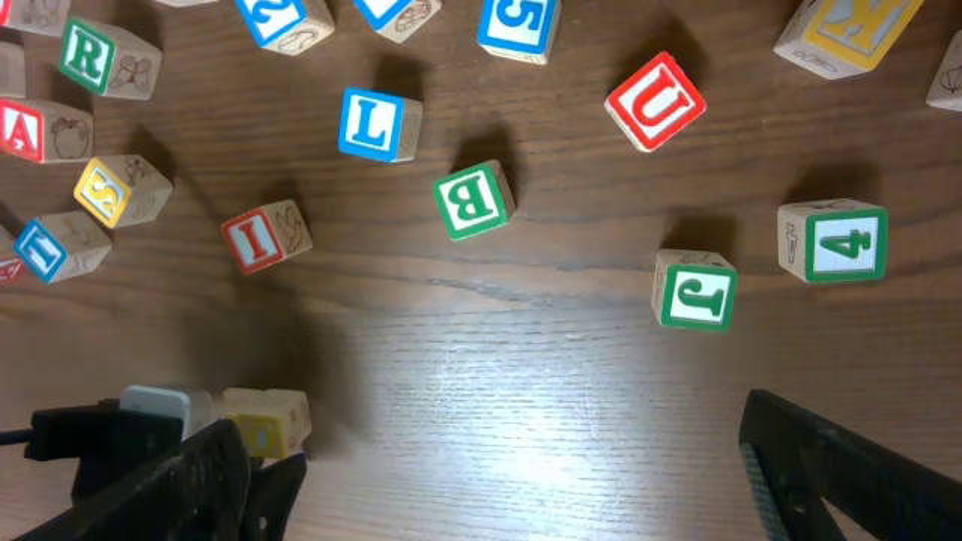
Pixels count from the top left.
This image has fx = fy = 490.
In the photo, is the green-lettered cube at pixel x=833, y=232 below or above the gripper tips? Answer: Above
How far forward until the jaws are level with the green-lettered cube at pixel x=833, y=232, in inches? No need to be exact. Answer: 5 inches
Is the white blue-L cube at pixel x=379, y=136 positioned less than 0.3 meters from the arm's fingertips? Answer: Yes
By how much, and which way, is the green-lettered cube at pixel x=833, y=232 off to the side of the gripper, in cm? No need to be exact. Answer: 15 centimeters right
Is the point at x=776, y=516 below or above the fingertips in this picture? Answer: Below
